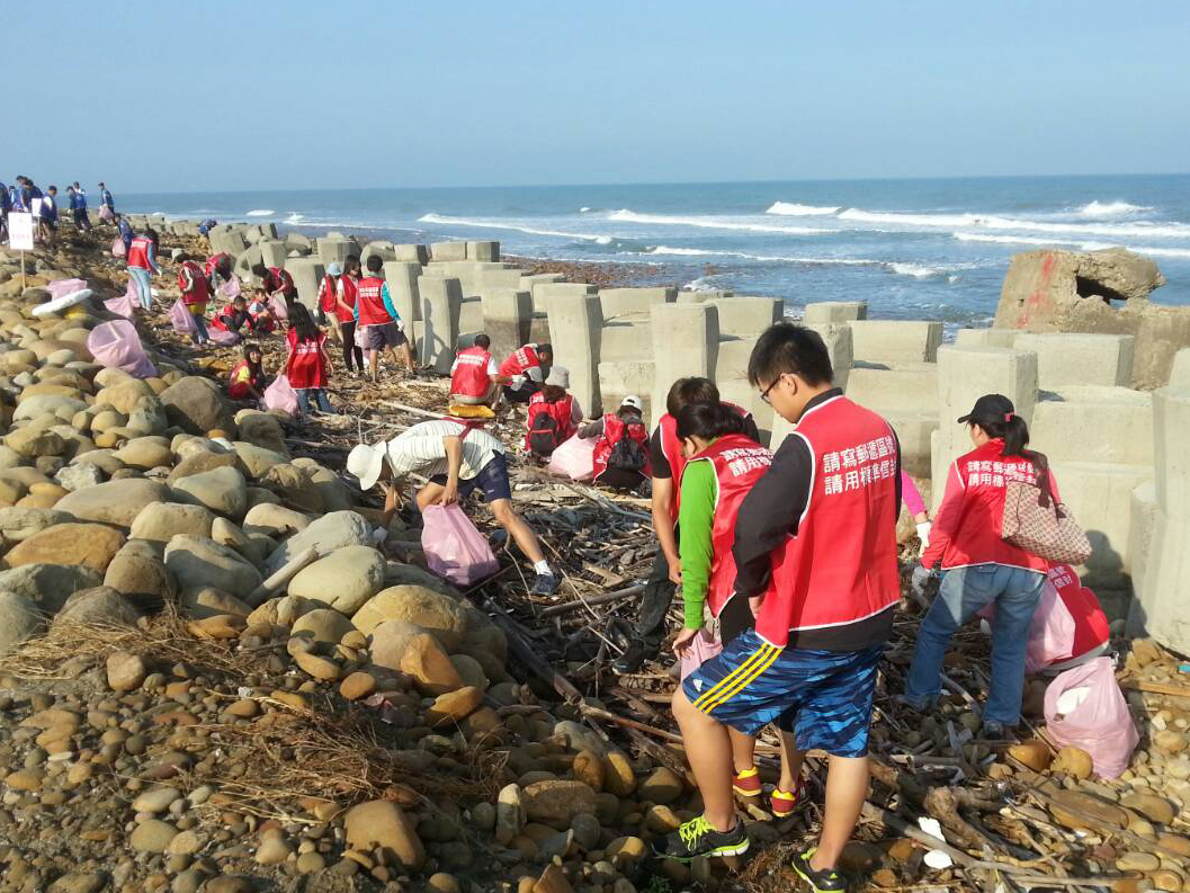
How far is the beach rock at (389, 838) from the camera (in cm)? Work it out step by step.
Opposite edges: (343, 821), (424, 848)
Real size ≈ 25.2 cm
Size in the image = √((424 − 343)² + (848 − 821)²) = 85 px
Focal length ≈ 990 px
Depth = focal length × real size ÷ size in the image = 990 × 25.2 ÷ 85 = 293.5 cm
